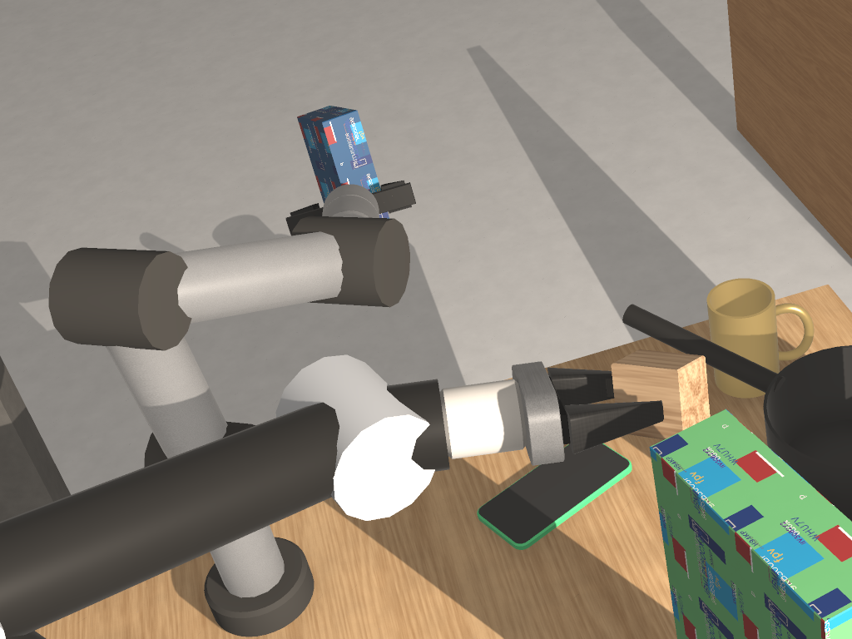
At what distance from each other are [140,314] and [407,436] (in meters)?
0.225

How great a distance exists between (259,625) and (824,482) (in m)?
0.535

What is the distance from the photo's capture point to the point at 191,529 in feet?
2.955

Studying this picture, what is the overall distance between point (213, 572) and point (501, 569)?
0.922 feet

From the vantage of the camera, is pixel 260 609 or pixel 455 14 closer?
pixel 260 609

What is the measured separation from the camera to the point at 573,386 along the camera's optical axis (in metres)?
1.094

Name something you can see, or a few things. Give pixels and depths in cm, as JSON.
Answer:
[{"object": "block", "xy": [666, 386], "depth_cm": 102.8}, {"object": "mug", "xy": [750, 329], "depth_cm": 133.8}]

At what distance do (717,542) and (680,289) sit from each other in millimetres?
1886

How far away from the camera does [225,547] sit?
1.225 m

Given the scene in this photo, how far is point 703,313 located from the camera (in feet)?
8.731

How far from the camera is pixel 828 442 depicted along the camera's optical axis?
131.2cm

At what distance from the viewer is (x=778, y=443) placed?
120.5 centimetres

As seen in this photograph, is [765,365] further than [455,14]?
No

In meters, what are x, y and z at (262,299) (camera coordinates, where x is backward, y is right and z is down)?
(-1.119, -0.137, -0.017)

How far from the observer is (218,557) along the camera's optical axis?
1239mm

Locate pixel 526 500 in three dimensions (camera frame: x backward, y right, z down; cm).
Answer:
(-132.8, 10.0, 18.1)

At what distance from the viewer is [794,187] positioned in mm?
2908

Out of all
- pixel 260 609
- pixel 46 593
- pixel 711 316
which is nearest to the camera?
pixel 46 593
